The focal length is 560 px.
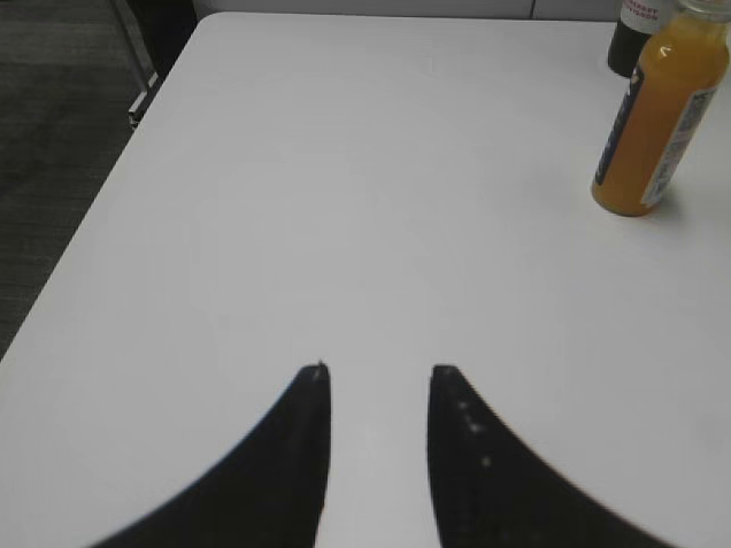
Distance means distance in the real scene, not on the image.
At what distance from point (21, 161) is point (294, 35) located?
1.25 meters

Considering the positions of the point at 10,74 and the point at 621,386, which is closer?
the point at 621,386

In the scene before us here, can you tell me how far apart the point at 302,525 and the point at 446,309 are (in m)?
0.33

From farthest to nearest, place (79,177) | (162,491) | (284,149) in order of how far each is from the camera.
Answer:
1. (79,177)
2. (284,149)
3. (162,491)

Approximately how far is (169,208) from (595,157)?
381 mm

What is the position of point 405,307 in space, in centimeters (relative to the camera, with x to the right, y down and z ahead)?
(2.9, 2.5, 41.7)

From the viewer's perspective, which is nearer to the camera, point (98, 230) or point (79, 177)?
point (98, 230)

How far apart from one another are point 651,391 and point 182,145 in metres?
0.46

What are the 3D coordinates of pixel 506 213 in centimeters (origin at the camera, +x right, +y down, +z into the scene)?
(11.8, -5.1, 46.9)

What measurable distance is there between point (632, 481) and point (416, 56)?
1.568 feet

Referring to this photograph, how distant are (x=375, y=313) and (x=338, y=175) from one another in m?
0.16

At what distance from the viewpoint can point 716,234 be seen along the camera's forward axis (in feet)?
1.44

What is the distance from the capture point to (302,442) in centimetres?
8.7

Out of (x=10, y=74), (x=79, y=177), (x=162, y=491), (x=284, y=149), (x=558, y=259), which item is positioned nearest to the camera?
(x=162, y=491)

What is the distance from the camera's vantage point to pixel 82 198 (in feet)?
4.79

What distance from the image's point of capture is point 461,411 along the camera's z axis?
0.317 feet

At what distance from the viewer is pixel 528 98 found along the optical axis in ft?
1.85

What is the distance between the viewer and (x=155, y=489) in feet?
1.14

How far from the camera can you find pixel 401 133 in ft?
1.79

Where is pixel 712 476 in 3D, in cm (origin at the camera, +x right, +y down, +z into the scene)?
(20.0, 11.6, 33.0)

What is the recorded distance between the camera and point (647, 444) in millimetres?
344

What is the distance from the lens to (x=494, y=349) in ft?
1.28

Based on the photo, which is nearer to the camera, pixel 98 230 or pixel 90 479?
pixel 90 479
